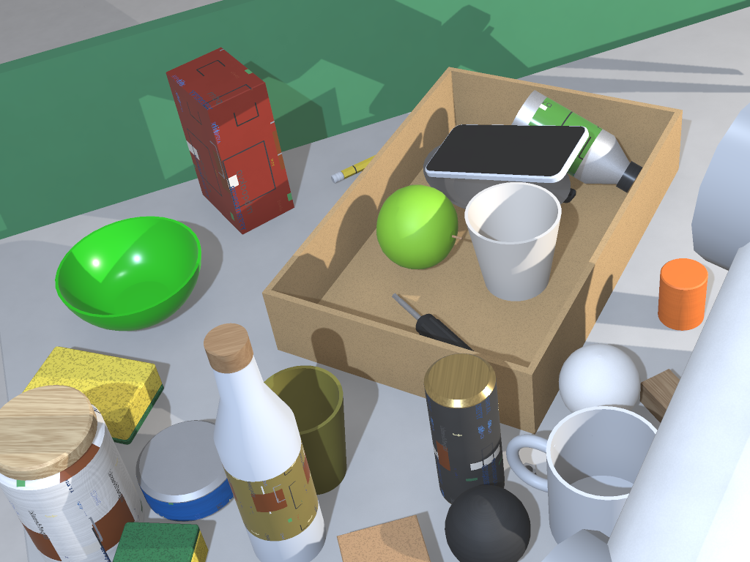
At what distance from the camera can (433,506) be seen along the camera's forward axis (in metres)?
0.90

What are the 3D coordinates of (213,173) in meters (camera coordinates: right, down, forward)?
(-0.168, -0.111, 1.163)

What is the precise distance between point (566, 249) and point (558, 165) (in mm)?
94

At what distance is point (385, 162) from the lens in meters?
1.14

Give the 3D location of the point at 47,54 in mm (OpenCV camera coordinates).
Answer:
(-351, -243, 1201)

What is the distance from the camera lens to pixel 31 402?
85.2 centimetres

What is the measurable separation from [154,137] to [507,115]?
405 millimetres

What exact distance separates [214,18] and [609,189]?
1.528 ft

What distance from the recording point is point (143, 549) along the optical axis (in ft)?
2.84

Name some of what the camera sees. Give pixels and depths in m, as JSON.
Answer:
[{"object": "can", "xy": [183, 473], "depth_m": 0.915}, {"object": "jar", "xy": [65, 475], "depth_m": 0.818}]

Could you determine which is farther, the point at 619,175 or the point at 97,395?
the point at 619,175

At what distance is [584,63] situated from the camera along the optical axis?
4.367 ft

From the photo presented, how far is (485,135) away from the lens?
3.705 ft

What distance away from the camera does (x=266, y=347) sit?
1057 millimetres

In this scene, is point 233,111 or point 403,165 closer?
point 233,111

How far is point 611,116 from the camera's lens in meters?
1.16

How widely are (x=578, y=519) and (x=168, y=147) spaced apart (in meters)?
0.71

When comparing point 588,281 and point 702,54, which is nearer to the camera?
point 588,281
